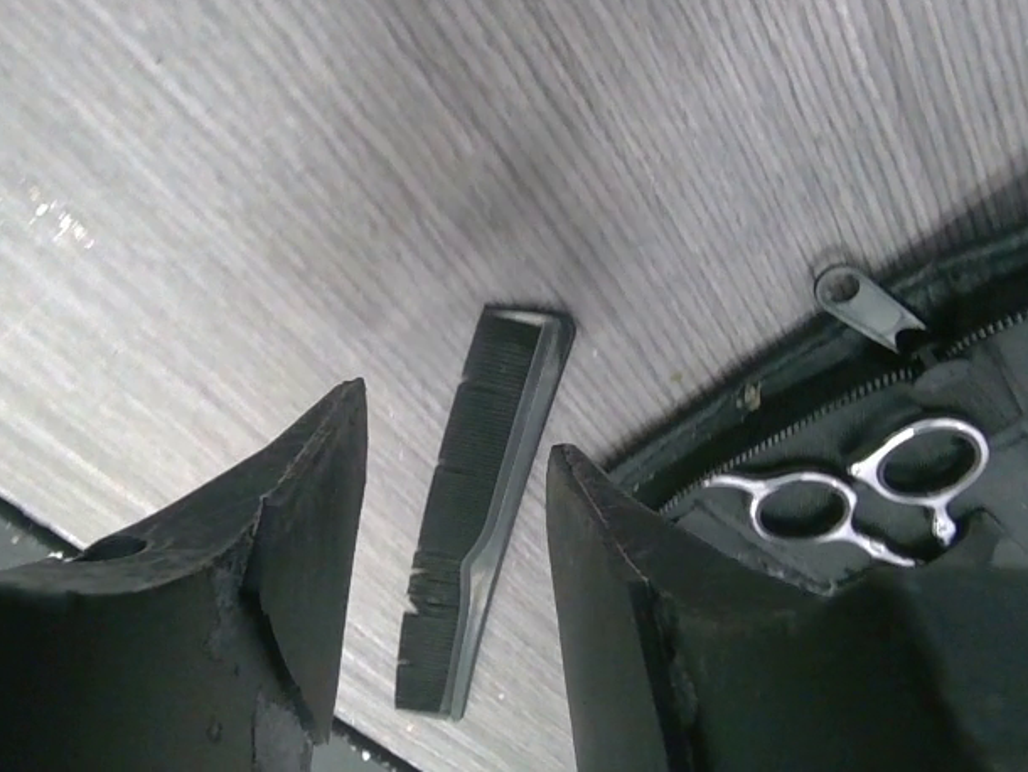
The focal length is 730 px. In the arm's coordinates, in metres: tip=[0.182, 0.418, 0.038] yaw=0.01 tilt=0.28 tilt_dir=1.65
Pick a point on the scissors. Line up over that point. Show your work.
Scissors: at (865, 469)
Where the gripper would land: (454, 385)
Offset right in the picture ~ 0.095 m
Offset up in the picture ~ -0.015 m
Picture right, in the arm's axes = (cos(yaw), sin(yaw)) = (cos(0.01), sin(0.01)) = (1.000, 0.010)
Picture up, in the arm's axes = (-sin(yaw), cos(yaw)) = (-0.010, 1.000)
Move = offset right * picture right + offset up * picture up = 0.095 * (1.000, 0.010) + (-0.015) * (-0.010, 1.000) = (0.095, -0.014) m
Goal = tip + move = (0.182, 0.418) + (0.095, -0.014) = (0.277, 0.404) m
Length of the move = sqrt(0.095**2 + (-0.014)**2) = 0.096 m
Already lined up (within 0.02 m)? 0.096 >= 0.02, so no
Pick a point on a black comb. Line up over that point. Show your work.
Black comb: at (518, 351)
Where the gripper would land: (454, 385)
Offset right in the picture ~ 0.014 m
Offset up in the picture ~ 0.011 m
Picture right, in the arm's axes = (cos(yaw), sin(yaw)) = (cos(0.01), sin(0.01)) = (1.000, 0.010)
Picture up, in the arm's axes = (-sin(yaw), cos(yaw)) = (-0.010, 1.000)
Move = offset right * picture right + offset up * picture up = 0.014 * (1.000, 0.010) + 0.011 * (-0.010, 1.000) = (0.014, 0.011) m
Goal = tip + move = (0.182, 0.418) + (0.014, 0.011) = (0.196, 0.429) m
Length of the move = sqrt(0.014**2 + 0.011**2) = 0.018 m
Already lined up (within 0.02 m)? 0.018 < 0.02, so yes
